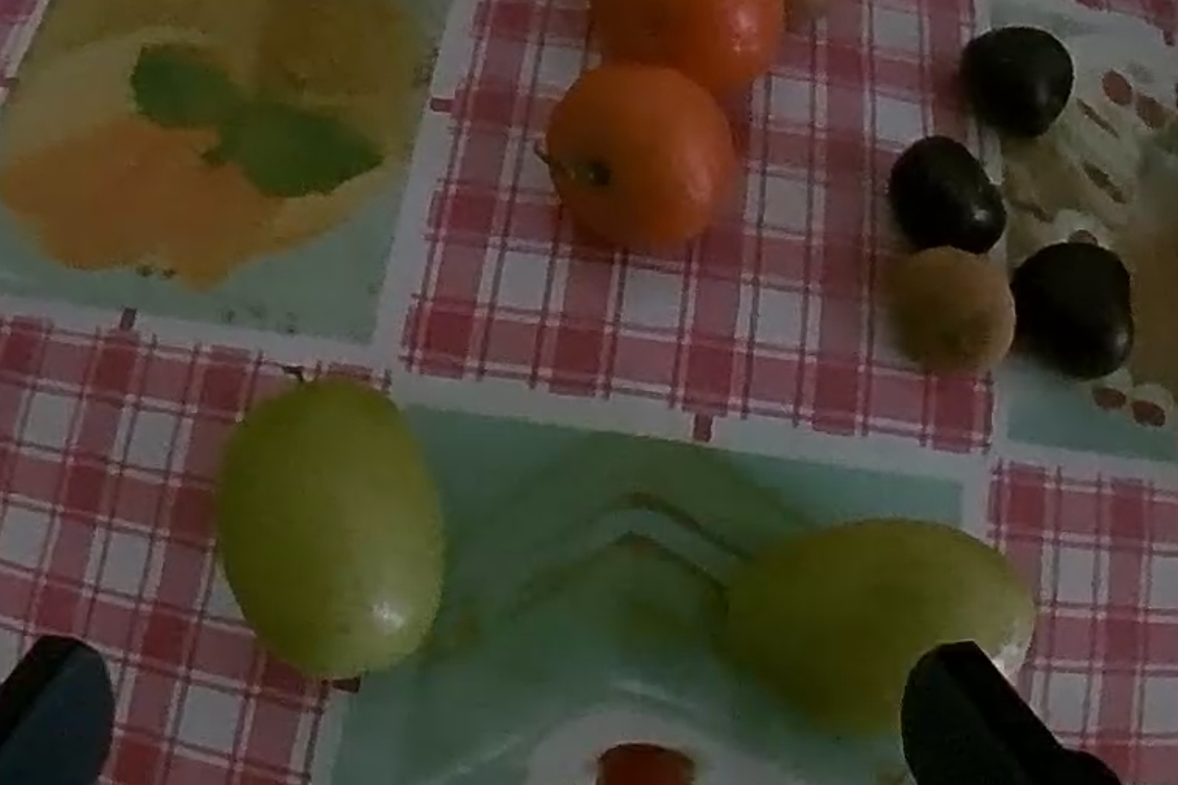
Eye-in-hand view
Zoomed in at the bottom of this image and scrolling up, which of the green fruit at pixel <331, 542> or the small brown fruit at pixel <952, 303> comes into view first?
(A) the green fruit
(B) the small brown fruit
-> A
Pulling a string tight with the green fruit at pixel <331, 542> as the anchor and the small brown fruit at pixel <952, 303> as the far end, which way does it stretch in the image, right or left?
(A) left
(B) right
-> B
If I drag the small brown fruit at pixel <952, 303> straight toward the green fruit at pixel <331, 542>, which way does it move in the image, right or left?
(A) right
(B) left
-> B
